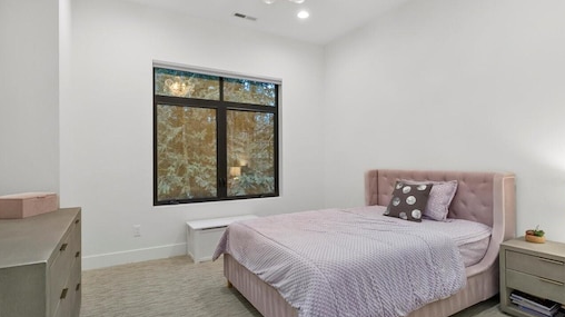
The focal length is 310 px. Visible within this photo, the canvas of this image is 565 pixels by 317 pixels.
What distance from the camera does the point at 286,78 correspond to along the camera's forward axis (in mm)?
4680

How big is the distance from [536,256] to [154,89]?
418cm

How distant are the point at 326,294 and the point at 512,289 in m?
1.80

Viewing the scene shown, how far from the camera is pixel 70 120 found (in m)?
3.25

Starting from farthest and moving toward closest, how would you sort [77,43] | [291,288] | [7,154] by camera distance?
[77,43] → [7,154] → [291,288]

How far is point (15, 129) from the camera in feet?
7.91

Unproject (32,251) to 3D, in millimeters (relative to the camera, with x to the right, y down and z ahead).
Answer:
(-1048, 394, 1314)

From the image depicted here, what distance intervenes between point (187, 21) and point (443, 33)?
10.0 feet

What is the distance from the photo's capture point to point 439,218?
2800mm

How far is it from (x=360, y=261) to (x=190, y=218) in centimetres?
276

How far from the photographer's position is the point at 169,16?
387cm

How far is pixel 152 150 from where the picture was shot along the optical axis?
149 inches

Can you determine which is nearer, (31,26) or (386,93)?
(31,26)

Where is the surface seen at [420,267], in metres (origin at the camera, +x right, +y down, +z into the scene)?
(0.91, 0.71, 1.96)

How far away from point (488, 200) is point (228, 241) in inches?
93.2

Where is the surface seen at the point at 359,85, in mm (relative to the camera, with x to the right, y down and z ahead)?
(1107, -1043, 4356)

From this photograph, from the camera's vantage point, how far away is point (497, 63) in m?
2.82

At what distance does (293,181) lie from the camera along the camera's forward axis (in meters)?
4.75

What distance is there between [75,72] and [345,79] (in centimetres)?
342

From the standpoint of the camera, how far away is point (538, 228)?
2526 millimetres

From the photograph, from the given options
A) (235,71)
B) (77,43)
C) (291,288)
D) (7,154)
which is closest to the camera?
(291,288)

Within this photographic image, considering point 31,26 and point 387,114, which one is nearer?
point 31,26

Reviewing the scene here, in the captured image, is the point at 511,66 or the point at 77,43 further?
the point at 77,43
